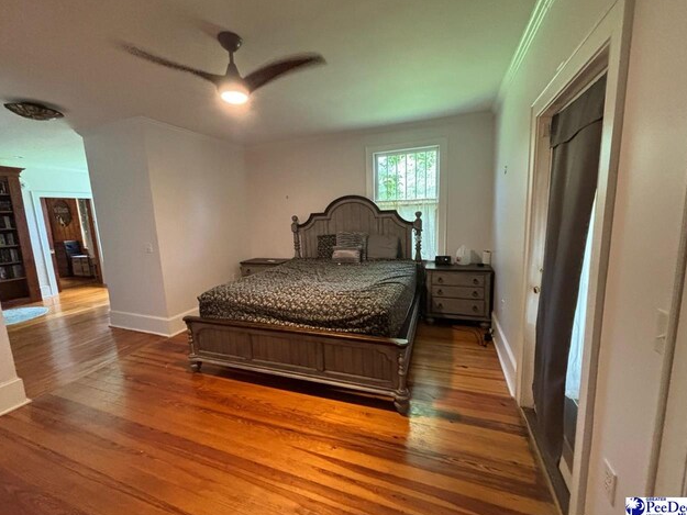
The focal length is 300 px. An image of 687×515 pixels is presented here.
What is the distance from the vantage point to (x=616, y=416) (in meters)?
1.05

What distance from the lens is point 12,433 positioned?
81.3 inches

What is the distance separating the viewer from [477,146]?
149 inches

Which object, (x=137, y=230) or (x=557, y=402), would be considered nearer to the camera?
(x=557, y=402)

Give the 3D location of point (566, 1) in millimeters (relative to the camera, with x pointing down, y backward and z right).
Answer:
(-1244, -1445, 1084)

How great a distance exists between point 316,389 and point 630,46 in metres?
2.63

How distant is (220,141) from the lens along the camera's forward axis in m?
4.51

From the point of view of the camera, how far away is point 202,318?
2670 millimetres

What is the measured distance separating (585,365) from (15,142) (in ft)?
21.8

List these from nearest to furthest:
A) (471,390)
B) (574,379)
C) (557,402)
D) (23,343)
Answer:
1. (557,402)
2. (574,379)
3. (471,390)
4. (23,343)

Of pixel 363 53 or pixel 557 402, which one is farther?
pixel 363 53

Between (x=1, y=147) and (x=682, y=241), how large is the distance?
7.17 meters

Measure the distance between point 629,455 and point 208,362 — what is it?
288cm

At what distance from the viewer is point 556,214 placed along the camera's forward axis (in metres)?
1.61

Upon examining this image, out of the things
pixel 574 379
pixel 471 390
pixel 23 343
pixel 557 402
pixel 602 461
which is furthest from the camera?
pixel 23 343

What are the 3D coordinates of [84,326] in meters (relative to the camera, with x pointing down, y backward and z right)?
(0.97, -4.14, -3.62)

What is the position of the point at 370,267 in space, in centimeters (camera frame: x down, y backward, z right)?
(12, -364, 33)

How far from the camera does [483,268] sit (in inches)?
139

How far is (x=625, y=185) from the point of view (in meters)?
1.01

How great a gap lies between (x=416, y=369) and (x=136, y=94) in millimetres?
3639

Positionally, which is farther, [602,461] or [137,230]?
[137,230]

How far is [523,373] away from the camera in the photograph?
2.11m

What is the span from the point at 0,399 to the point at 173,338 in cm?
146
